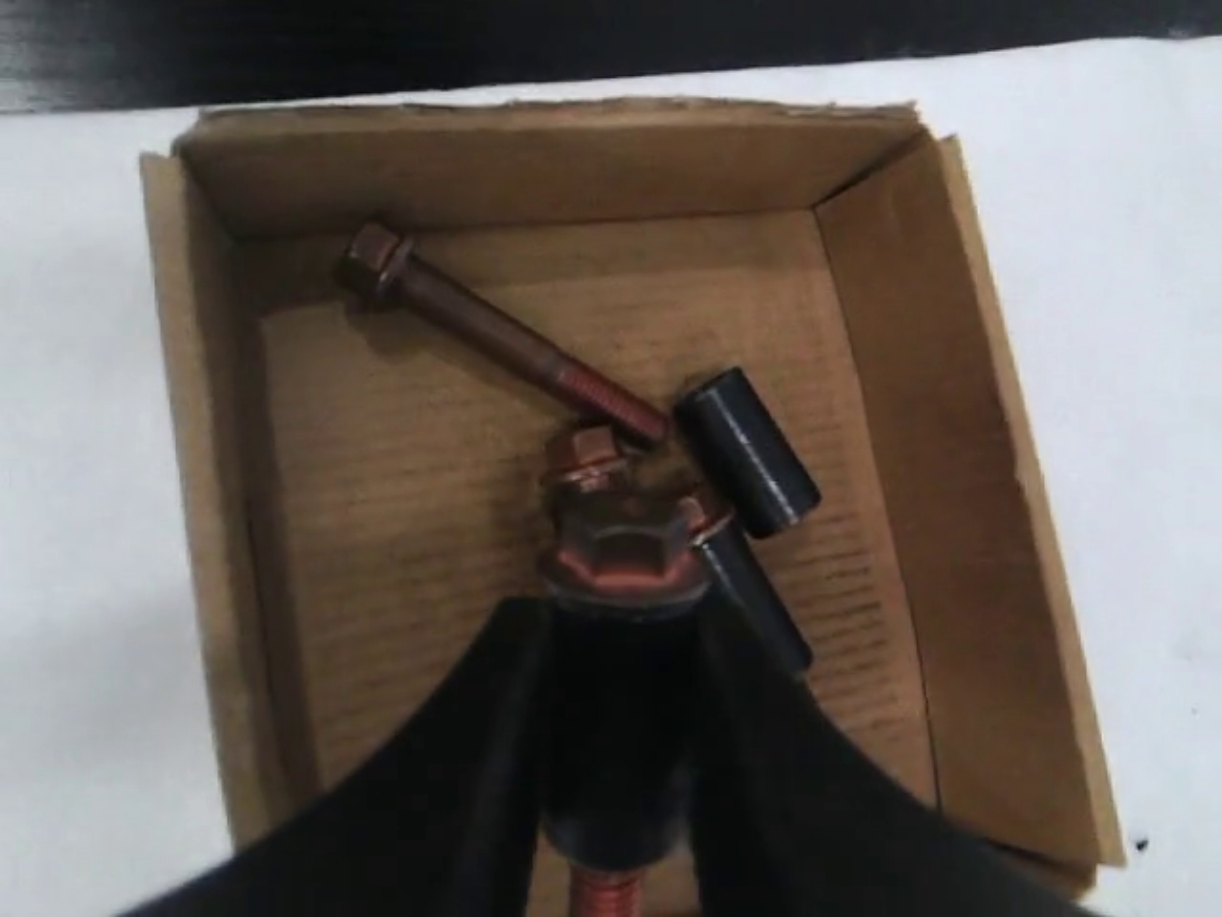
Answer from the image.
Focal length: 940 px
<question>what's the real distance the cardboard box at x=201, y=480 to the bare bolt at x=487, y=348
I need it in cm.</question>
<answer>6.2</answer>
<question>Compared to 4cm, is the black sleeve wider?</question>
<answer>no</answer>
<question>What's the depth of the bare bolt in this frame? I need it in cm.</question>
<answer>18.2</answer>
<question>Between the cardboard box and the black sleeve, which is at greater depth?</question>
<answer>black sleeve</answer>
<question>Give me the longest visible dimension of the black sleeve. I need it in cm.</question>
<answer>3.4</answer>
